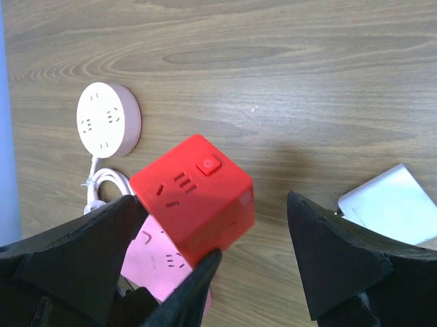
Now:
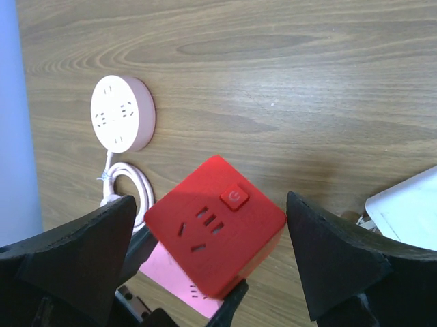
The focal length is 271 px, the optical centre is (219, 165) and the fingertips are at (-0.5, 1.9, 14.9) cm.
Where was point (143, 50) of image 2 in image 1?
[129, 59]
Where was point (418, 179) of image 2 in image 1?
[384, 177]
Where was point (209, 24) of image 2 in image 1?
[194, 36]
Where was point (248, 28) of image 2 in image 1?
[230, 39]
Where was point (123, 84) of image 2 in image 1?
[109, 91]
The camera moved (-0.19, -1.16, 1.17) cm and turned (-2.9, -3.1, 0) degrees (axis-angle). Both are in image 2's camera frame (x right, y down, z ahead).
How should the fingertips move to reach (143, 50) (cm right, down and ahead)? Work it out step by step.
Same point in image 1: (129, 59)
Lens distortion: small
Without the rotation = (129, 59) rotated by (2.9, 3.1, 0) degrees = (143, 45)
Shift in y = 45 − 50 = -5 px, too small to triangulate
Depth ≈ 34.0 cm
Right of the camera ≈ -9.7 cm
Down from the camera ≈ -14.7 cm
From the fingertips = (right, down, depth) − fingertips = (-9.7, -14.7, 34.0) − (-0.5, 1.9, 14.9) = (-9.2, -16.6, 19.1) cm
Between the fingers? no
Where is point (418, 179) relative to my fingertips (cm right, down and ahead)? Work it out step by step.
Same point in image 1: (384, 177)
Lens distortion: small
Without the rotation = (384, 177) rotated by (2.9, 3.1, 0) degrees = (405, 163)
Shift in y = 163 − 179 = -16 px
Pixels from centre = 163 − 165 = -2 px
Depth = (focal length × move down − pixels from centre × move ahead) ÷ shift = (271 × (-1.16) − (-2) × 1.17) ÷ (-16) = (-314.36 − (-2.34)) ÷ (-16) = -312.02 ÷ (-16) = 19.5 cm
Right of the camera ≈ 14.5 cm
Down from the camera ≈ 1.0 cm
From the fingertips = (right, down, depth) − fingertips = (14.5, 1.0, 19.5) − (-0.5, 1.9, 14.9) = (15.0, -0.9, 4.6) cm
Between the fingers? no
